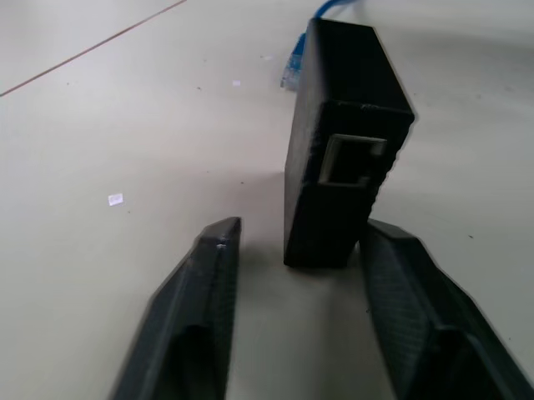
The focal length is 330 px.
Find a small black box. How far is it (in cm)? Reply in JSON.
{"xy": [353, 118], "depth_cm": 6.9}
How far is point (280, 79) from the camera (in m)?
0.175
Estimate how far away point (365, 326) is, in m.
0.087
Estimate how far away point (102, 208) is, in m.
0.113
